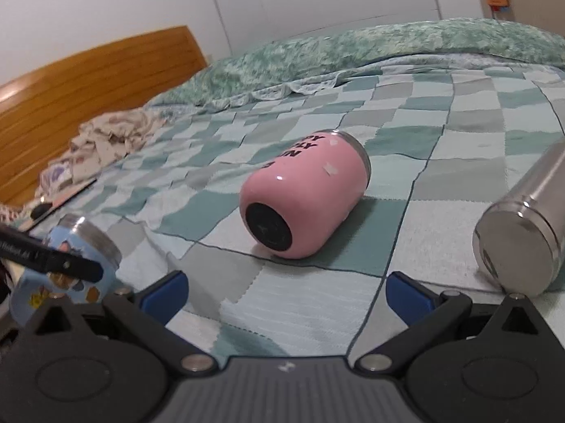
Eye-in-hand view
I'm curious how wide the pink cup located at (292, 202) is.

approx. 7.5 cm

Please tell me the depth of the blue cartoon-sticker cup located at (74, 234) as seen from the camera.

approx. 21.7 cm

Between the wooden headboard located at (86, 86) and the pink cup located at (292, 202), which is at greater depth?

the wooden headboard

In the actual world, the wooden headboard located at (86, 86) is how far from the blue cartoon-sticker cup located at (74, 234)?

approx. 161.6 cm

